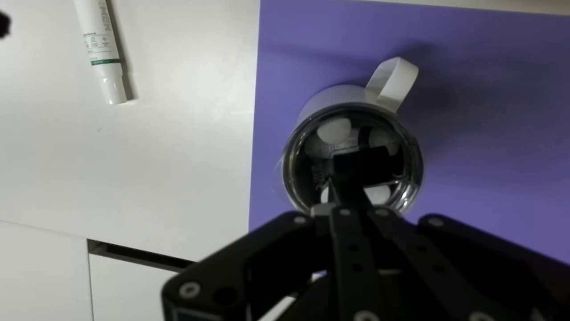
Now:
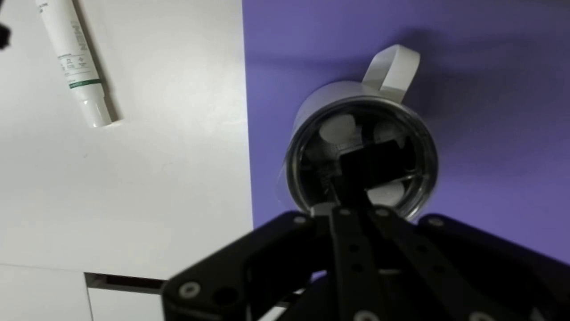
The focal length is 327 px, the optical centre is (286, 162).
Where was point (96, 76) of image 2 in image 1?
[117, 55]
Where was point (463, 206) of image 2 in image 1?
[450, 215]
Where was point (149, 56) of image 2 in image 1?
[168, 42]
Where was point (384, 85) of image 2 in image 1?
[381, 95]
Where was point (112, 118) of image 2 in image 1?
[128, 97]
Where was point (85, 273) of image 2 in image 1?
[88, 240]
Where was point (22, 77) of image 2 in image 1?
[47, 49]
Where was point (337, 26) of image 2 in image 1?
[348, 32]
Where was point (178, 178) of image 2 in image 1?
[184, 160]
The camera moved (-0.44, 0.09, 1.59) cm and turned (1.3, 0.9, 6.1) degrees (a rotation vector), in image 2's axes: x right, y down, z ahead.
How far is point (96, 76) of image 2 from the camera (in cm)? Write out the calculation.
In image 1: (117, 55)
Lens distortion: small
With the camera's turn undone = (117, 55) rotated by (-1.3, -0.9, -6.1) degrees = (101, 81)
Shift in x = 101 - 96 = 5 px, too small to triangulate
Depth ≈ 26.9 cm
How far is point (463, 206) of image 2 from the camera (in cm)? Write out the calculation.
In image 1: (450, 215)
Lens distortion: small
With the camera's turn undone = (450, 215) rotated by (-1.3, -0.9, -6.1) degrees = (449, 205)
Shift in x = 449 - 463 = -14 px
Pixels from centre = 449 - 286 = 163 px
Depth = (focal length * move right - pixels from centre * move ahead) / shift = (327 * (-0.44) - 163 * 1.59) / (-14) = (-143.88 - 259.17) / (-14) = -403.05 / (-14) = 28.8 cm
